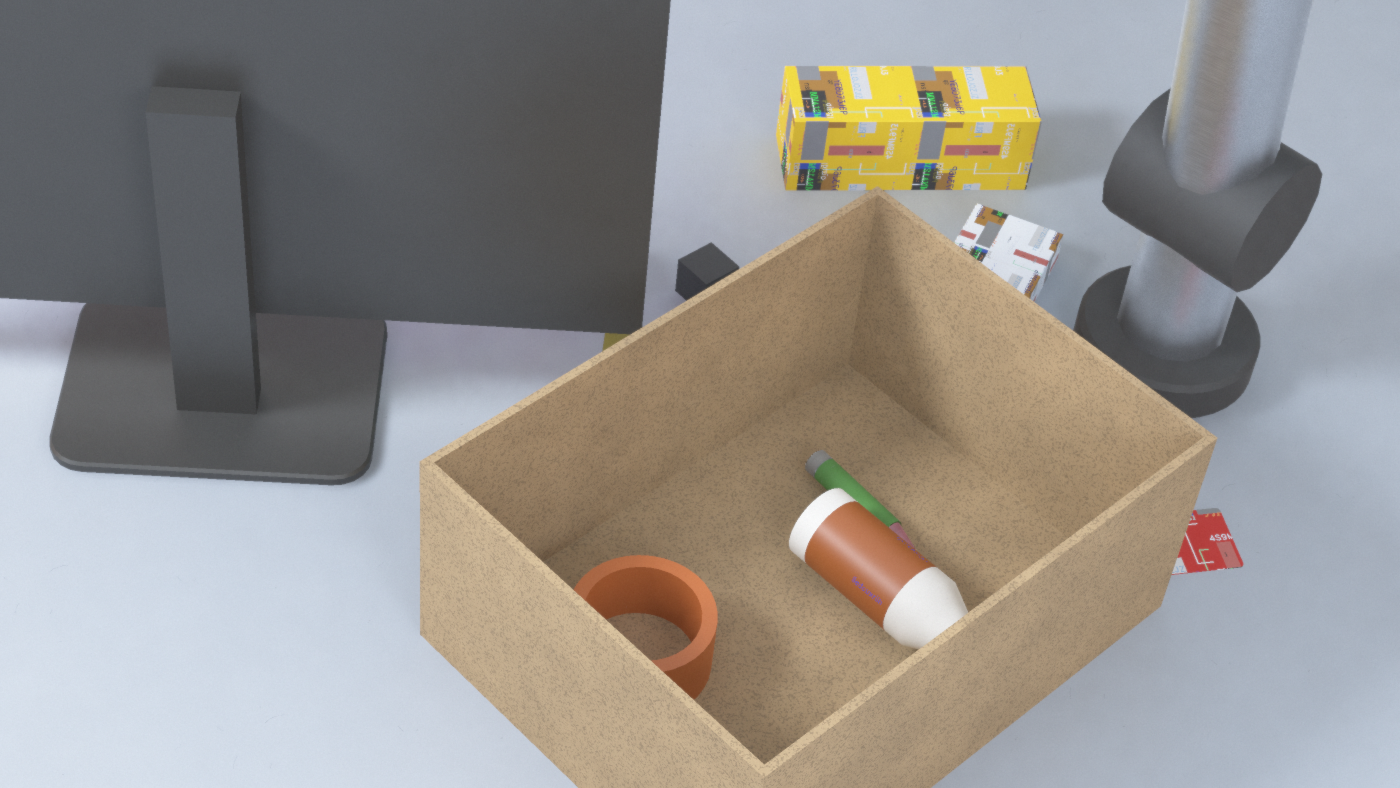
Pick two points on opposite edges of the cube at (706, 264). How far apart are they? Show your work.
True size ≈ 4.3 cm
Opposite edges: (676, 283), (725, 254)
Size in the image = sqrt((725 - 676)^2 + (283 - 254)^2) = 57 px
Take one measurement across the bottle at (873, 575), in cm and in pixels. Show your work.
True size ≈ 5.3 cm
Opposite edges: (852, 601), (903, 540)
Size in the image = sqrt((903 - 852)^2 + (601 - 540)^2) = 80 px
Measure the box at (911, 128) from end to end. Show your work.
True size ≈ 20.2 cm
Opposite edges: (777, 128), (1039, 128)
Size in the image = 1039 - 777 = 262 px
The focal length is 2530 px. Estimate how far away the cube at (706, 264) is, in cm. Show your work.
Depth = focal length * true size / size in the image = 2530 * 4.3 / 57 = 190.9 cm
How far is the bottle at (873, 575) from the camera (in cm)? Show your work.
Depth = focal length * true size / size in the image = 2530 * 5.3 / 80 = 167.6 cm
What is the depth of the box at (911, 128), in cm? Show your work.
Depth = focal length * true size / size in the image = 2530 * 20.2 / 262 = 195.1 cm
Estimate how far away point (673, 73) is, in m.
2.06
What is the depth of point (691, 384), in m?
1.70
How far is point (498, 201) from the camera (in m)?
1.65
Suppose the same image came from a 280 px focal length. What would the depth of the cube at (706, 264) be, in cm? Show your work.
Depth = focal length * true size / size in the image = 280 * 4.3 / 57 = 21.1 cm
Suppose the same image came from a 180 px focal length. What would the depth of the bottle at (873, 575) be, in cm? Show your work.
Depth = focal length * true size / size in the image = 180 * 5.3 / 80 = 11.9 cm
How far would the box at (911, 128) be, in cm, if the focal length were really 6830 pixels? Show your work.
Depth = focal length * true size / size in the image = 6830 * 20.2 / 262 = 526.6 cm
